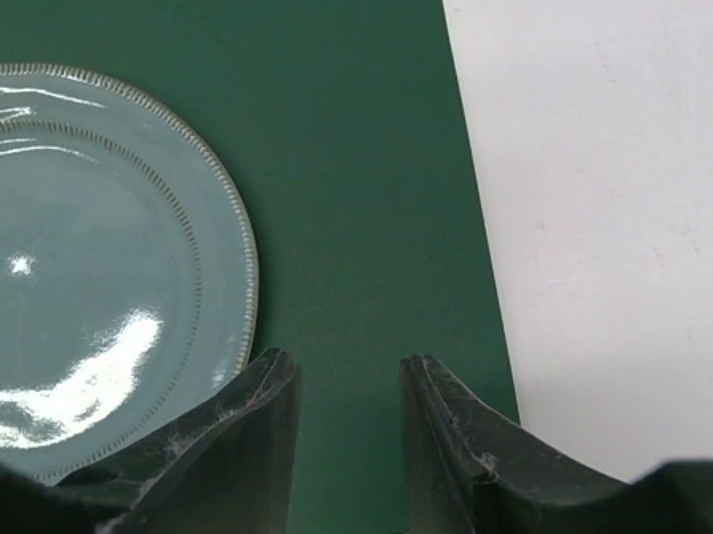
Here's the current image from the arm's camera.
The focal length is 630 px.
**Question:** From this vantage point, how far off is the surface at (280, 152) (centimeters)? Reply in plain English.
**Answer:** In camera coordinates, the surface at (280, 152) has a depth of 32.0cm.

**Question:** Find the depth of the surface at (99, 336). Give it in centimeters. Reply in plain English.
**Answer:** The surface at (99, 336) lies at roughly 29.2cm from the camera.

**Question:** For this image, determine the depth of the surface at (593, 395). Give it in centimeters. Reply in plain English.
**Answer:** The estimated depth of the surface at (593, 395) from the camera is 30.7cm.

**Question:** What distance separates the surface at (435, 349) from the camera (centimeters)? Reply in plain English.
**Answer:** The surface at (435, 349) lies at roughly 30.6cm from the camera.

